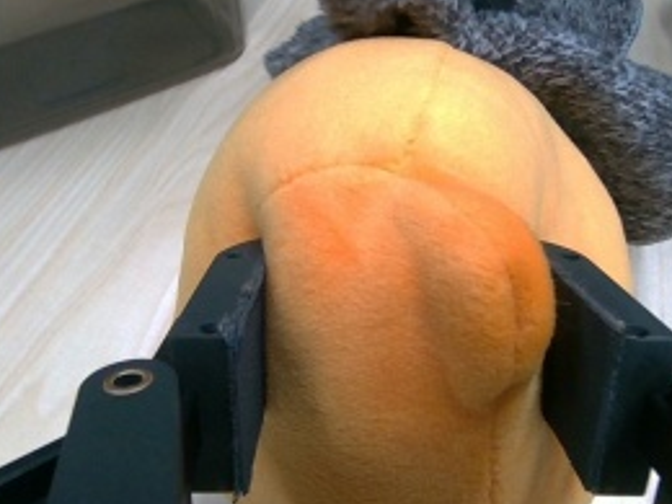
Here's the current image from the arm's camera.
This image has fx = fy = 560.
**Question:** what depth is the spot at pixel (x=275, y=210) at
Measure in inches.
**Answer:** 3.5 inches

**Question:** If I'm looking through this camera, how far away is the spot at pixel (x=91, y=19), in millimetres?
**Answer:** 276 millimetres

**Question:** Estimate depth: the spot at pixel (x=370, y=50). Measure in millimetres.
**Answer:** 118 millimetres

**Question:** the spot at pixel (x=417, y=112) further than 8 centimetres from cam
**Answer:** yes

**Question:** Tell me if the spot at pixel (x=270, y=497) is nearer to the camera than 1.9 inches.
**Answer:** no

